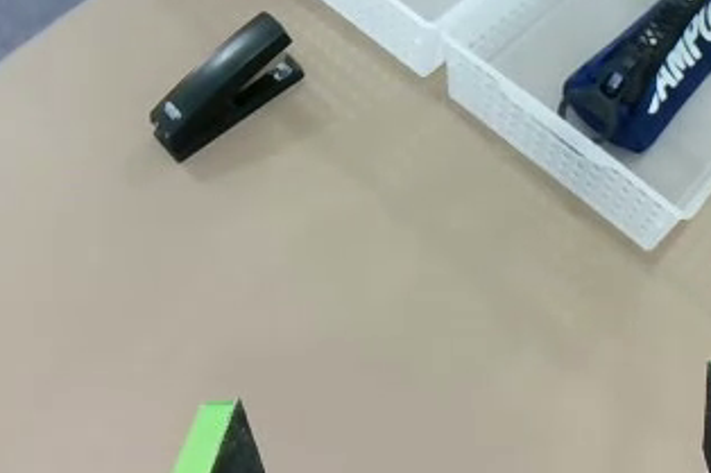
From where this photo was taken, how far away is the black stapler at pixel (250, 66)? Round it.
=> I'd say 56 centimetres.
